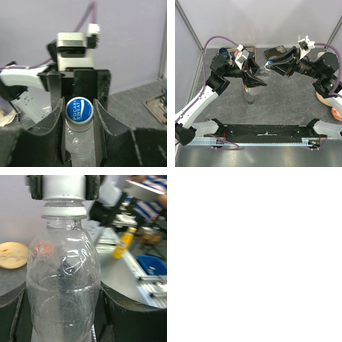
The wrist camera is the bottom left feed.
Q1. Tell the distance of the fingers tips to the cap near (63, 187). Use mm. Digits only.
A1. 94

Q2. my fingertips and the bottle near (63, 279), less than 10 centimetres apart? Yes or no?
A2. yes

